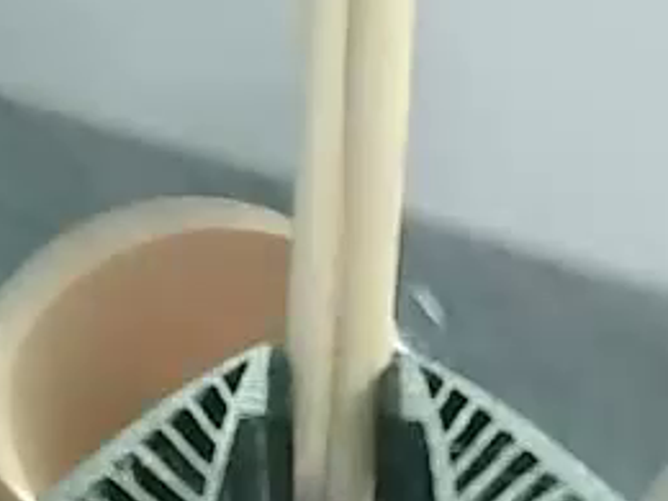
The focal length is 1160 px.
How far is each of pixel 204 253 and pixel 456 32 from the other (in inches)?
9.61

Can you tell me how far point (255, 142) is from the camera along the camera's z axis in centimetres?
54.7

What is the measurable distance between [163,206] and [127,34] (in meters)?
0.081

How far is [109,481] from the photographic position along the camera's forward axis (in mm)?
107

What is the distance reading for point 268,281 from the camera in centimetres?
25.0

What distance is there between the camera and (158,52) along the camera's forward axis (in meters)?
0.534

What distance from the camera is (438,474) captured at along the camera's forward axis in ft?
0.354

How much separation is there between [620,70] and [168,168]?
0.737 ft

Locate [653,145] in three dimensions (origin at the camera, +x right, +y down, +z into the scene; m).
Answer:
(0.130, -0.042, 0.461)

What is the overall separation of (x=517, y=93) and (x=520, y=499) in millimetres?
383

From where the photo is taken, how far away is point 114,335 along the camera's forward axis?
0.252 meters

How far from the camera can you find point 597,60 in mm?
446

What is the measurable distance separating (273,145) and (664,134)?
18.4 cm

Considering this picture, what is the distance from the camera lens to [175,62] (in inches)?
21.04

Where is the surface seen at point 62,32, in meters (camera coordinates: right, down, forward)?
(-0.127, -0.103, 0.550)

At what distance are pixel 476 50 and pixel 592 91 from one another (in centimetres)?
5.0

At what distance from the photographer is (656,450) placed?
1.453ft

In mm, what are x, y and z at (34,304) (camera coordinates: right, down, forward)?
(-58, 10, 233)
